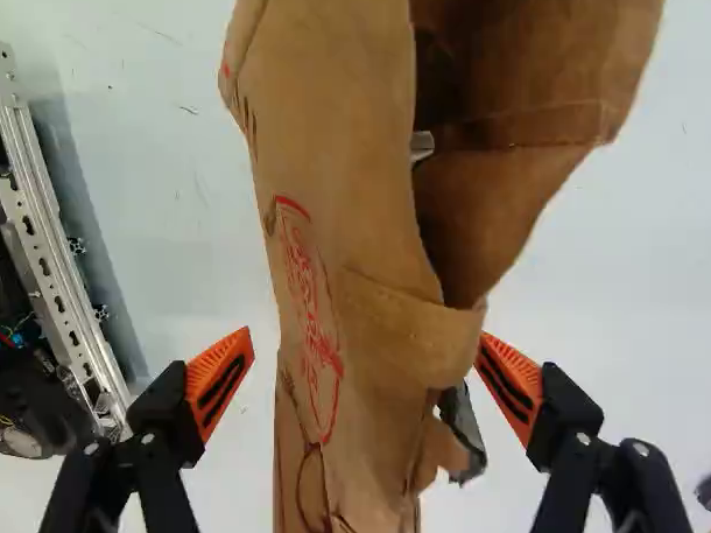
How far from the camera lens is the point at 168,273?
1.340ft

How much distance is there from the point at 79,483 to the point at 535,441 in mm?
169

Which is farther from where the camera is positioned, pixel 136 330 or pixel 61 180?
pixel 136 330

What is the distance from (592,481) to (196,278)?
448mm

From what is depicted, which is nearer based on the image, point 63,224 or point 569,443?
point 569,443

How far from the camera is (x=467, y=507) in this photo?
0.517 m

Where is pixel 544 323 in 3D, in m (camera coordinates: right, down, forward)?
(0.260, 0.079, 0.374)

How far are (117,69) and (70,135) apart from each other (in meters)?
0.112

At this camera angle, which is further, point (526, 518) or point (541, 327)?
point (526, 518)

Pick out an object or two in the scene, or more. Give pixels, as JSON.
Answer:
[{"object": "bag", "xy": [345, 217]}]

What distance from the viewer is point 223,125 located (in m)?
0.334

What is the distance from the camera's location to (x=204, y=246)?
38.9cm

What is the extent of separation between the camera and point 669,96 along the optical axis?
0.273 meters

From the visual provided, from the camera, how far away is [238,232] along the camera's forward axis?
1.235 feet

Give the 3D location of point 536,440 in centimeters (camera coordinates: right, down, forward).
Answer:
(7.6, 7.3, 11.2)

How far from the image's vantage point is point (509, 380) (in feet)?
0.435

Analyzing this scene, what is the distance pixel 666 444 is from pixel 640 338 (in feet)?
0.789

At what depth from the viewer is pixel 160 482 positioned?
88 mm
